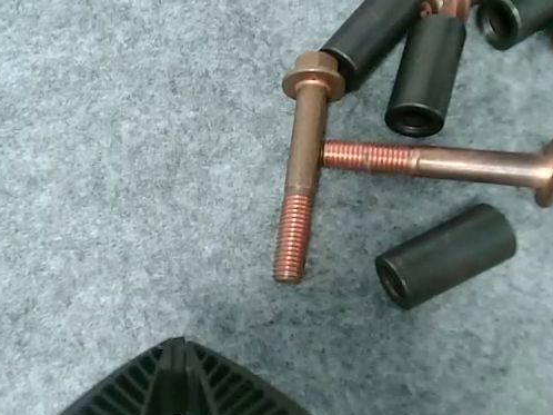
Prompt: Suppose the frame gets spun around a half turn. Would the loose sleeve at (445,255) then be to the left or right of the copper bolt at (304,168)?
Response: left

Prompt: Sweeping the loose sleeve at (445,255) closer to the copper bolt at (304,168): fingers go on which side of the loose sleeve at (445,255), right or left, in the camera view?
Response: right

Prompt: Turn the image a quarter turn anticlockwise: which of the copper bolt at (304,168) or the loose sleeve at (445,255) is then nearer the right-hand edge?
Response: the loose sleeve

